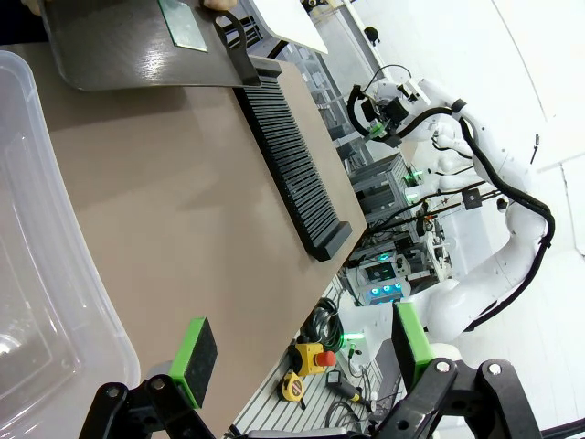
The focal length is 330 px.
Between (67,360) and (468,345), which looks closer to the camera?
(67,360)

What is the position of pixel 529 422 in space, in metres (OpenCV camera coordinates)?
(0.065, 0.054, 0.062)

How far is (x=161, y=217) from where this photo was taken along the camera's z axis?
0.43 m

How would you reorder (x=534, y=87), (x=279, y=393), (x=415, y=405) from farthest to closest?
(x=534, y=87) > (x=279, y=393) > (x=415, y=405)

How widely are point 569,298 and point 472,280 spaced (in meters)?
3.69

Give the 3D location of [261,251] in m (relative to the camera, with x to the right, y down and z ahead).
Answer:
(-0.055, 0.050, 0.595)

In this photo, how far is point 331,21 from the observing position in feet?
11.06

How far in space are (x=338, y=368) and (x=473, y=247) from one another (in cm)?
197.8

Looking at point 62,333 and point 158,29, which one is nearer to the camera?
point 62,333

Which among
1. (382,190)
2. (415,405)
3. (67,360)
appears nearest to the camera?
(415,405)

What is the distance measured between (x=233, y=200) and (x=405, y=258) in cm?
249.6

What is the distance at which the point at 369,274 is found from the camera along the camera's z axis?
9.768 ft

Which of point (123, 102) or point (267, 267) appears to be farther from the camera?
point (267, 267)

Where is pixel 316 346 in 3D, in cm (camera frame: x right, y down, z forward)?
(6.1, 30.5, 79.2)

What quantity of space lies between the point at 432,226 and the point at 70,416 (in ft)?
9.27

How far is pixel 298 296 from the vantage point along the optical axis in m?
0.65

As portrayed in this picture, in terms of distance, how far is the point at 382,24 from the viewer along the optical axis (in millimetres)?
3463

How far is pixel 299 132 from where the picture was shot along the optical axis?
2.708ft

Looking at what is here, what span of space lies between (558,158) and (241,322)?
4456 millimetres

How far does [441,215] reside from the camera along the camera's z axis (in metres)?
2.64

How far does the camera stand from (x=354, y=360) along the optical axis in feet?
3.11

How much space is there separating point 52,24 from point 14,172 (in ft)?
0.56

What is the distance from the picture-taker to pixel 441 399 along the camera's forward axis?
8.1 centimetres
